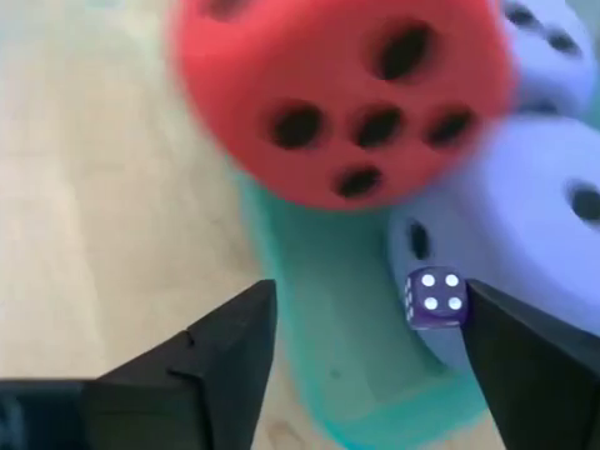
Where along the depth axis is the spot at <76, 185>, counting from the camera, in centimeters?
19.4
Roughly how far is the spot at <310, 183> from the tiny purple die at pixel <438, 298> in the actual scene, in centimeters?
5.1
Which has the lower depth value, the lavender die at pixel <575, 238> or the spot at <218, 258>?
lavender die at pixel <575, 238>
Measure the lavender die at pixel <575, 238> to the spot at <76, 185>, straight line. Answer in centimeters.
20.5
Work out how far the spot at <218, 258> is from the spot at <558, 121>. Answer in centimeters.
15.1
